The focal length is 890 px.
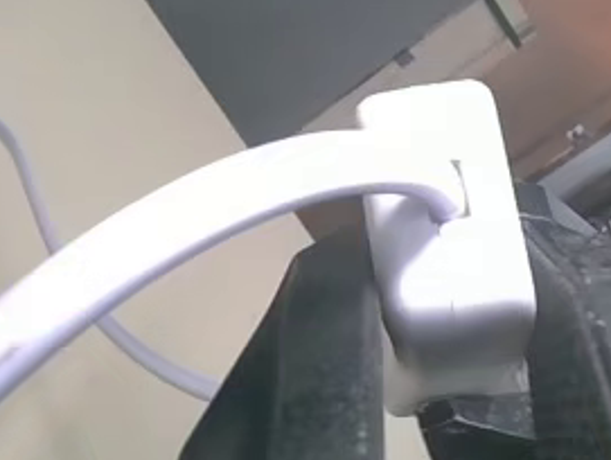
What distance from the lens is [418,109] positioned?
94mm

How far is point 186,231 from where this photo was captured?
0.232 feet

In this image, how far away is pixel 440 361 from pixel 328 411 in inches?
0.98

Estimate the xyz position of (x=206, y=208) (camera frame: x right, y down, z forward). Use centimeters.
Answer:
(-0.8, -0.2, 7.2)

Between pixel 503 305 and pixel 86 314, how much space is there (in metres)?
0.038

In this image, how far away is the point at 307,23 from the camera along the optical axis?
897 millimetres

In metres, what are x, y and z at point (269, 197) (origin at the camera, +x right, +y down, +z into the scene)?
(-0.003, -0.003, 0.073)

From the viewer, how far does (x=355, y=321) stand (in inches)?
2.99

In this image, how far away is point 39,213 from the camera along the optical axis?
0.340m

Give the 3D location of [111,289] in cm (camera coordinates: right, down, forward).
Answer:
(-1.5, 0.4, 6.9)

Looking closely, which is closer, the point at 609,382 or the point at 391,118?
the point at 609,382

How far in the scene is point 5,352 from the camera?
67 mm

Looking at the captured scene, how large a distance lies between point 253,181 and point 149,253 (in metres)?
0.010

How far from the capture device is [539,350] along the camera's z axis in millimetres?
84

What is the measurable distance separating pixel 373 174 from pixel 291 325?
0.015 m

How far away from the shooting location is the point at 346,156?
77 mm

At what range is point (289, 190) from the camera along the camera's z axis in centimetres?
7.4
